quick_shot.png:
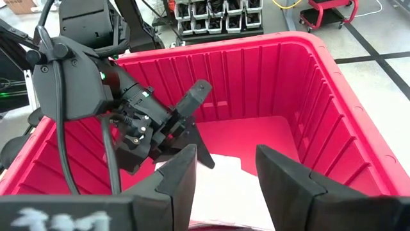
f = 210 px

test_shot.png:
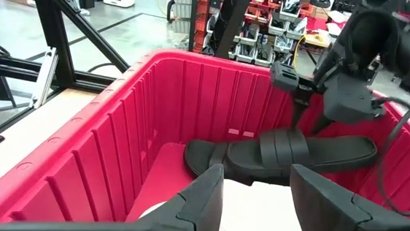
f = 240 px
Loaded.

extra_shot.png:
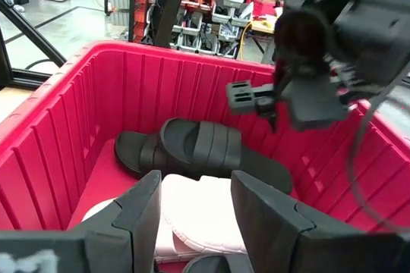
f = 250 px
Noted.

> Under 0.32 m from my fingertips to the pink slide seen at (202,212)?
Yes
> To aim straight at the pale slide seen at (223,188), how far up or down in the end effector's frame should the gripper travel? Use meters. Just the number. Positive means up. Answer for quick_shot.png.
-0.165
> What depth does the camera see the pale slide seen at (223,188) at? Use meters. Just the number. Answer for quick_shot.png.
0.328
